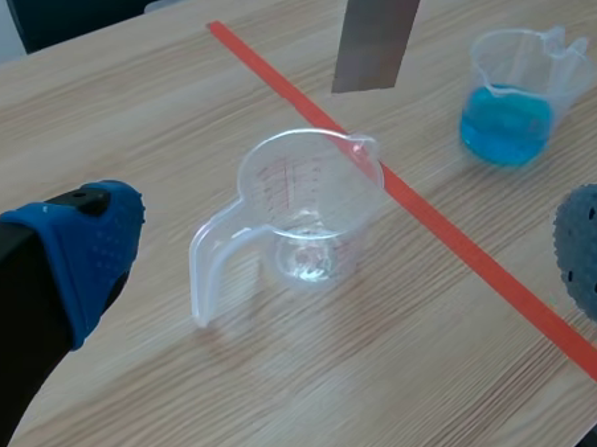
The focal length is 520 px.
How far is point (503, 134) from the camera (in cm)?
43.1
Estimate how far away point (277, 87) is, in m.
0.525
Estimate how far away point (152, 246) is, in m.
0.401
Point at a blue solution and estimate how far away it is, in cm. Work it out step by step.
Pixel: (505, 130)
Opposite edges: (460, 121), (550, 134)
Apparent size = sqrt((550 - 460)**2 + (134 - 121)**2) = 91 px
Actual size ~ 7.3 cm
Depth = focal length * actual size / apparent size = 520 * 7.3 / 91 = 41.7 cm
